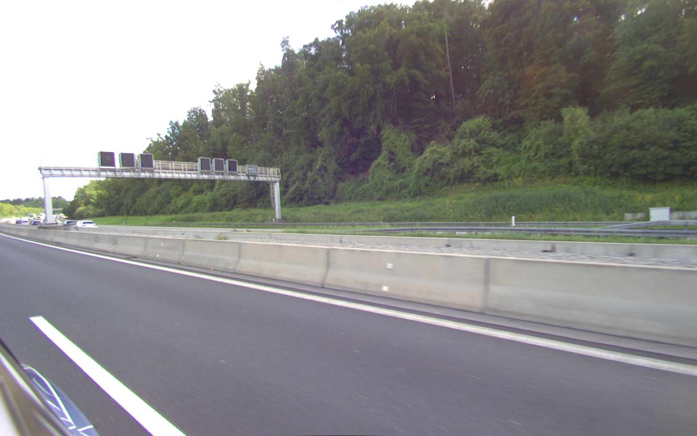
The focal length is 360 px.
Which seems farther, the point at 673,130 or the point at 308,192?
the point at 308,192

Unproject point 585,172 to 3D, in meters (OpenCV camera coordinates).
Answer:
(25.32, -4.52, 37.85)

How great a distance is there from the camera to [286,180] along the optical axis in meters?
73.4

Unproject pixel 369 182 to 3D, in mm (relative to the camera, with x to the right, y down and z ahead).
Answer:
(4038, -5167, 56110)

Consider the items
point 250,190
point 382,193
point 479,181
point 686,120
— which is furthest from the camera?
point 250,190

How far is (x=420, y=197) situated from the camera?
49.5m

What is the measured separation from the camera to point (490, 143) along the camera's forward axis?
152 feet

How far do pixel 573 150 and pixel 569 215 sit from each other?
1049cm

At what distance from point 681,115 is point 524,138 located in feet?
53.3

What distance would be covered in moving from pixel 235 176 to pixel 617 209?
139ft

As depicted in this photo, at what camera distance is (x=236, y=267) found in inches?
400

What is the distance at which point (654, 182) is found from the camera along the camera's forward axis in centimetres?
3557

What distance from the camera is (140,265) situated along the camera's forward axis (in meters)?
12.5

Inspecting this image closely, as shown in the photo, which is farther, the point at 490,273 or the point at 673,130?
the point at 673,130

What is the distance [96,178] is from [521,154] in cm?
4736

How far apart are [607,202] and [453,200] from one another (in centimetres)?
1606

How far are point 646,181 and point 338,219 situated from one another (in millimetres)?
33474

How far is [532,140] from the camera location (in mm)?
41932

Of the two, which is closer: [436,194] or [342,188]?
[436,194]

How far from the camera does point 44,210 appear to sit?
3455 cm

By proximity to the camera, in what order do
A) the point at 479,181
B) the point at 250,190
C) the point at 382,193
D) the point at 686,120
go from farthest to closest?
the point at 250,190
the point at 382,193
the point at 479,181
the point at 686,120

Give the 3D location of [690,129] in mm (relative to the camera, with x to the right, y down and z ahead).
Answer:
(31390, -7642, 32739)

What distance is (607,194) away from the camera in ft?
105
